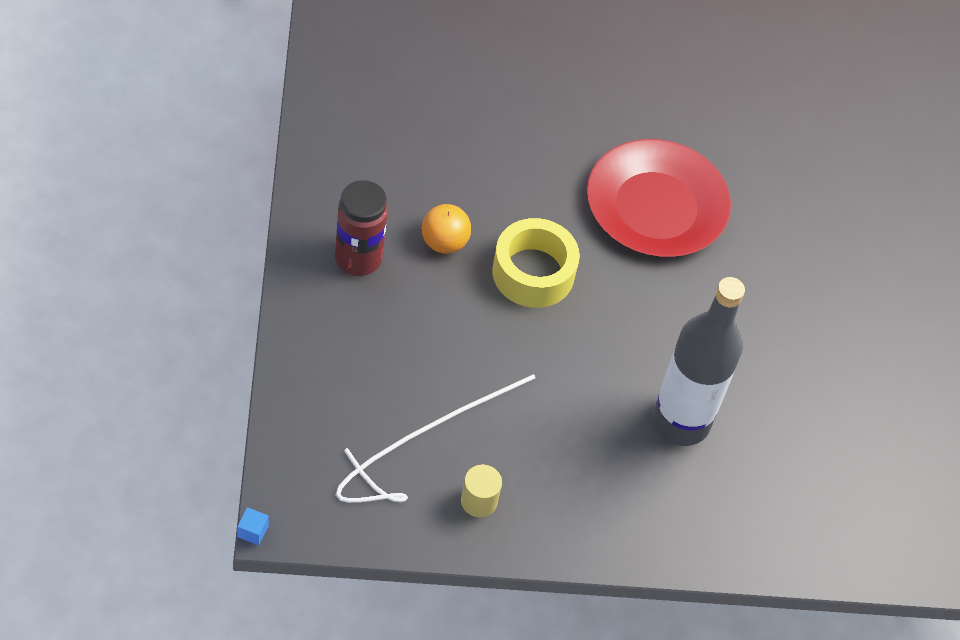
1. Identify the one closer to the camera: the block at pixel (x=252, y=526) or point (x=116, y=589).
The block at pixel (x=252, y=526)
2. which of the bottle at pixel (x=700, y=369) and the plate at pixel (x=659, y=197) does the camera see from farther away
The plate
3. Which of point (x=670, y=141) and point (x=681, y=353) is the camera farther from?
Point (x=670, y=141)
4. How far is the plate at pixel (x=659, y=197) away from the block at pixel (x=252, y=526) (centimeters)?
74 cm
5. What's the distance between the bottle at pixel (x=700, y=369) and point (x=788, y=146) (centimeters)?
55 cm
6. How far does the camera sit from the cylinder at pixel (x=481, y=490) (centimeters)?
233 cm
